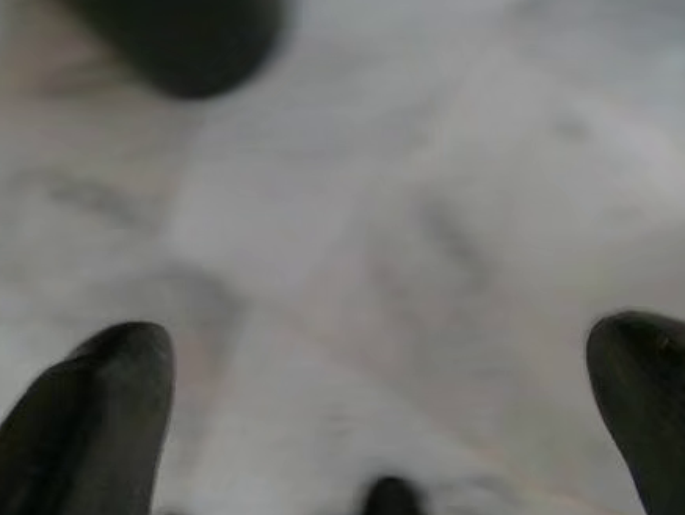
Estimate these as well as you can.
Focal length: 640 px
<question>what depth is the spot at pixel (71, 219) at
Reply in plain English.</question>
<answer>The camera sees the spot at pixel (71, 219) at a depth of 0.765 m.</answer>
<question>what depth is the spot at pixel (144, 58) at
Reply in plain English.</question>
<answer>The camera sees the spot at pixel (144, 58) at a depth of 0.672 m.</answer>
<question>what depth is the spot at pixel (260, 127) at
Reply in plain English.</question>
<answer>The camera sees the spot at pixel (260, 127) at a depth of 0.773 m.</answer>
